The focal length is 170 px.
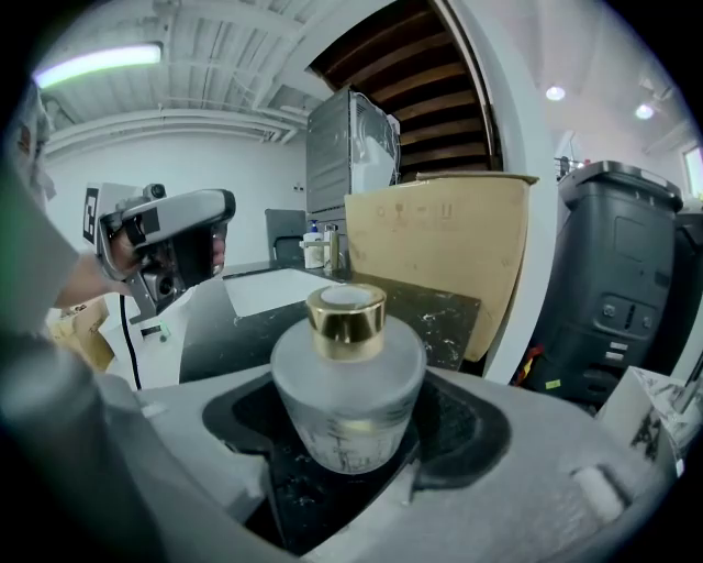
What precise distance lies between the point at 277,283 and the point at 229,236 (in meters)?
2.14

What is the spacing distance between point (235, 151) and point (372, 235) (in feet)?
8.79

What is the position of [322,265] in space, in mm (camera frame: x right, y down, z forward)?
(-136, -62, 711)

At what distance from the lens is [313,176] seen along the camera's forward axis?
1.10m

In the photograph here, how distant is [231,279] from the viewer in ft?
1.85

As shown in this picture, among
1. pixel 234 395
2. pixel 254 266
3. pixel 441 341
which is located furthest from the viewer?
pixel 254 266

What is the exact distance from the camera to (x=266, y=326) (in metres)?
0.23

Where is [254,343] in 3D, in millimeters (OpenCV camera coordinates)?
(-126, 81, 185)

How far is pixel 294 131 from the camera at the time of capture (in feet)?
5.95

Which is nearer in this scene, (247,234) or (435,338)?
(435,338)

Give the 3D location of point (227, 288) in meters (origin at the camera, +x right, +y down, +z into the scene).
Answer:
(-0.384, 0.027, 0.436)

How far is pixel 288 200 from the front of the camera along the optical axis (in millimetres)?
2432

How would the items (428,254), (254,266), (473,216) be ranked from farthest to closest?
(254,266) → (428,254) → (473,216)

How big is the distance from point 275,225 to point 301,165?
1.18m

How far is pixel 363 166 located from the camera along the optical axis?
88.3 centimetres

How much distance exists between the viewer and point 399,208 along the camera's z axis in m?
0.40

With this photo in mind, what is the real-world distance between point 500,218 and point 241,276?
2.774 feet

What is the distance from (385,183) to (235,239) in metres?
2.11

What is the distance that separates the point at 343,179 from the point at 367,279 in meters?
0.73

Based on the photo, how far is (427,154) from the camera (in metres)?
1.63

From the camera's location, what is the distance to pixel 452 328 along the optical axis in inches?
8.99

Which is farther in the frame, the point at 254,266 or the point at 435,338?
the point at 254,266

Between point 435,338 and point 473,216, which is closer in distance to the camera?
point 435,338
